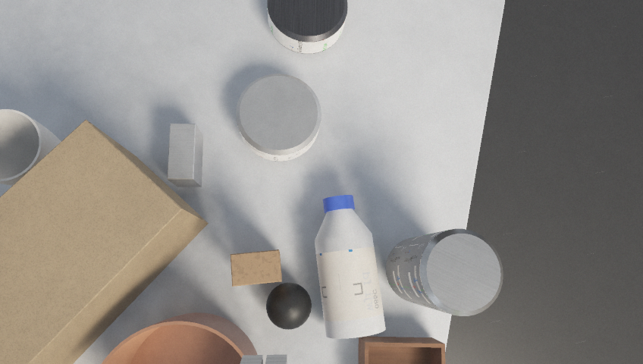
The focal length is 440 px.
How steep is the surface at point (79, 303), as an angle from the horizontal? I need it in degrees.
1

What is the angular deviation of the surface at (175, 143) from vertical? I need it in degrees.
90

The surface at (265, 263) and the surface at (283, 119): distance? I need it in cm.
15

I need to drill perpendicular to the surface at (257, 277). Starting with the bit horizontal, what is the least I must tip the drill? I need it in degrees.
90

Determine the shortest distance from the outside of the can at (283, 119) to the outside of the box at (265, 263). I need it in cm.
9

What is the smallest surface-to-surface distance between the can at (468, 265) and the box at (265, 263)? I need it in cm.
10

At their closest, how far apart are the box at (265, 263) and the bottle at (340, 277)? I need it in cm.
3

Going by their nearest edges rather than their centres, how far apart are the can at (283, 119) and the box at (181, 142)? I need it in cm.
4

